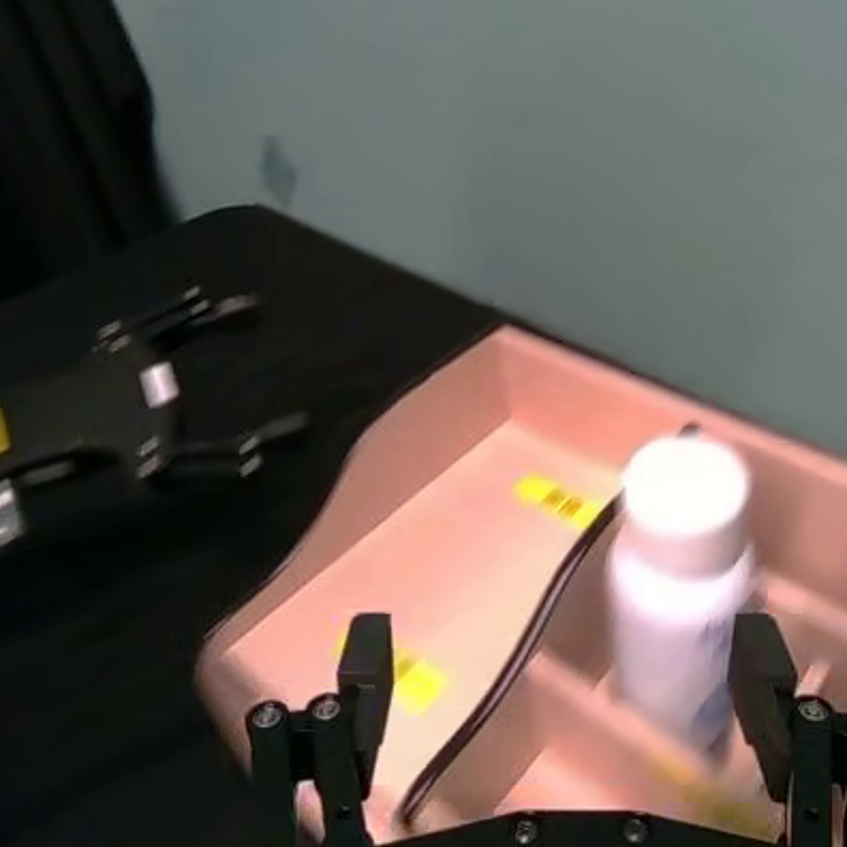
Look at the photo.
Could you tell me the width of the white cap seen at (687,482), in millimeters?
To grasp the white cap seen at (687,482), the gripper must open about 33 mm.

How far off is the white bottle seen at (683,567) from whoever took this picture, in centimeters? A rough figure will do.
The white bottle seen at (683,567) is at a depth of 23 cm.

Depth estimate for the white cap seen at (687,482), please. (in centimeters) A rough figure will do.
The estimated depth of the white cap seen at (687,482) from the camera is 23 cm.

